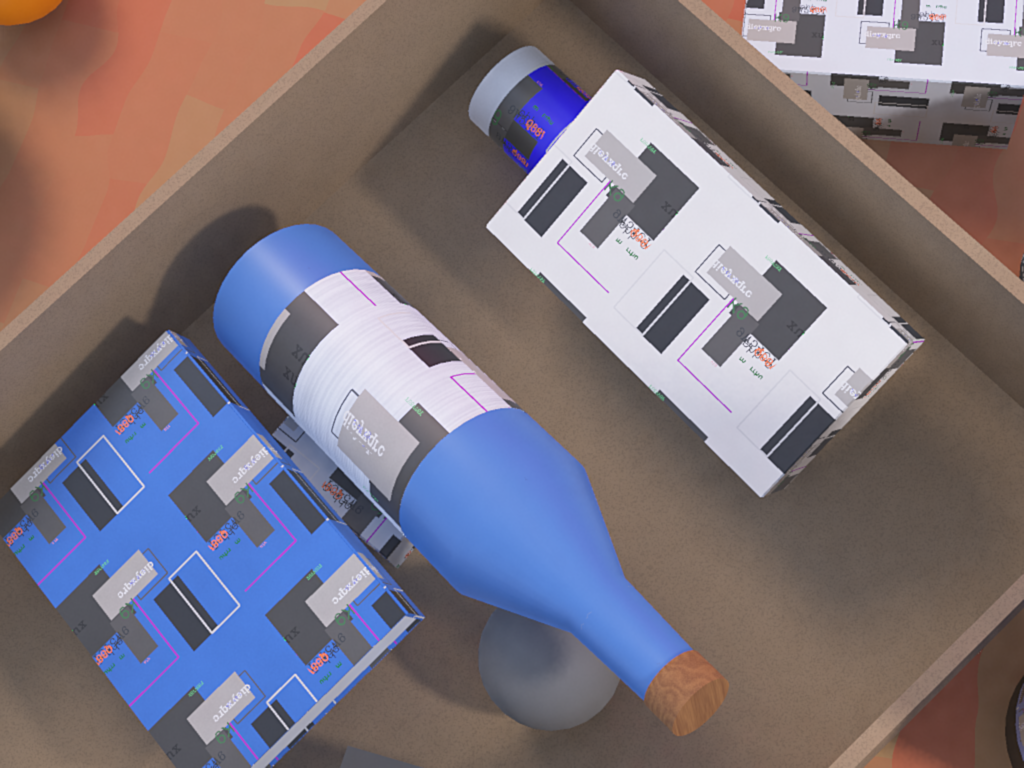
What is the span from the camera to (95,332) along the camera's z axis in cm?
89.4

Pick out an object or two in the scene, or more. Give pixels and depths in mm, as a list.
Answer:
- box (702,283): 842 mm
- ball (541,673): 823 mm

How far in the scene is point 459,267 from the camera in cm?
95.0

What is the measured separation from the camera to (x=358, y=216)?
0.965 meters

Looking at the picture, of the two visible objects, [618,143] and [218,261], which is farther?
[218,261]

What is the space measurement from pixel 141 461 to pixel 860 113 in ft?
1.268

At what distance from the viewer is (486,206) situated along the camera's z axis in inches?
37.68

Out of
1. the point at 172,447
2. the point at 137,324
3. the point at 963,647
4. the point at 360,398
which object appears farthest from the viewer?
the point at 137,324

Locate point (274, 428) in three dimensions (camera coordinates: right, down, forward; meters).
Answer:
(-0.120, 0.023, 0.939)

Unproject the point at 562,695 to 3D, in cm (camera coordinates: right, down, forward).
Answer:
(2.2, 13.8, 82.5)

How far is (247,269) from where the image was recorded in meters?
0.860

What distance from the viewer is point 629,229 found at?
2.801 feet

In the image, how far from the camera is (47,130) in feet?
3.302

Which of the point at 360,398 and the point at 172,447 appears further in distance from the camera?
the point at 172,447

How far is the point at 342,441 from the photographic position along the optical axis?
81.6 centimetres

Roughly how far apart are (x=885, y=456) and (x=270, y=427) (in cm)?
30.6

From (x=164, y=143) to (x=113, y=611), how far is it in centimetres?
27.2

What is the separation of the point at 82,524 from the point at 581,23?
0.366m
